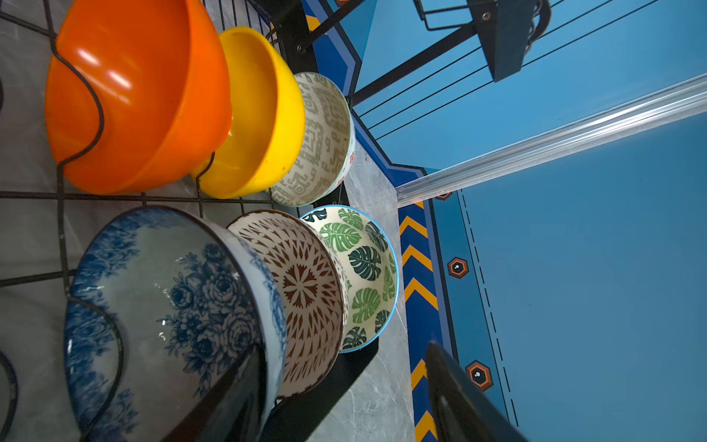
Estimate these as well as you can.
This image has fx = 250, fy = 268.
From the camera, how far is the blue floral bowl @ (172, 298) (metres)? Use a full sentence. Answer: From the lens, the blue floral bowl @ (172, 298) is about 0.148 m away.
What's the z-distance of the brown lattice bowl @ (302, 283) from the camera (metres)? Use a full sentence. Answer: The brown lattice bowl @ (302, 283) has a depth from the camera of 0.202 m.
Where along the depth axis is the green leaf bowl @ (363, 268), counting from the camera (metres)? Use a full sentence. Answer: From the viewpoint of this photo, the green leaf bowl @ (363, 268) is 0.262 m away.
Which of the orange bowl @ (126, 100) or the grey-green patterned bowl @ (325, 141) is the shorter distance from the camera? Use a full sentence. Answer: Of the two, the orange bowl @ (126, 100) and the grey-green patterned bowl @ (325, 141), the one nearest the camera is the orange bowl.
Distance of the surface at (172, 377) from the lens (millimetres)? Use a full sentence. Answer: The estimated depth of the surface at (172, 377) from the camera is 143 mm.
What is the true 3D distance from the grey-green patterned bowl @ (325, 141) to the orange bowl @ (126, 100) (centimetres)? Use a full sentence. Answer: The real-world distance between the grey-green patterned bowl @ (325, 141) and the orange bowl @ (126, 100) is approximately 16.8 cm.
